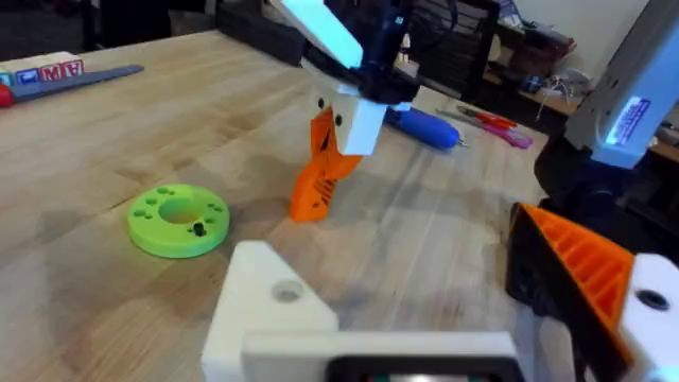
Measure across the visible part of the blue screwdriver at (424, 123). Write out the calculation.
Actual size ≈ 4.5 cm
Edges: (417, 139), (429, 115)
Size in the image = √((429 − 417)² + (139 − 115)²) = 27 px
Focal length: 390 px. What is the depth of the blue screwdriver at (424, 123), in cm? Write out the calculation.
Depth = focal length × actual size / size in the image = 390 × 4.5 / 27 = 65.0 cm
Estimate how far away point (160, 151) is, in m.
0.460
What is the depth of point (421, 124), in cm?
64.9
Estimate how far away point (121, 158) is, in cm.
43.1
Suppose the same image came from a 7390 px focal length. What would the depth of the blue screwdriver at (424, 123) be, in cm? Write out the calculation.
Depth = focal length × actual size / size in the image = 7390 × 4.5 / 27 = 1231.7 cm
